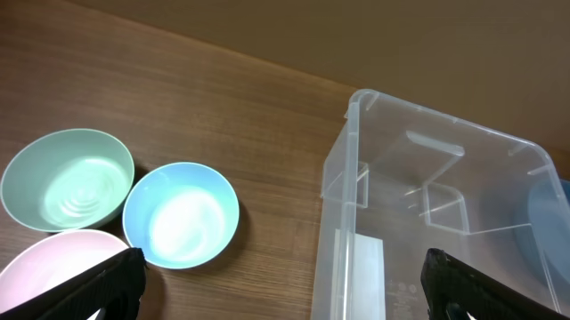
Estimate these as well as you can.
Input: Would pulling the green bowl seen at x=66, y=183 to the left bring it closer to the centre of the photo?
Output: no
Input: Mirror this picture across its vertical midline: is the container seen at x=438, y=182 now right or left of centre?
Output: left
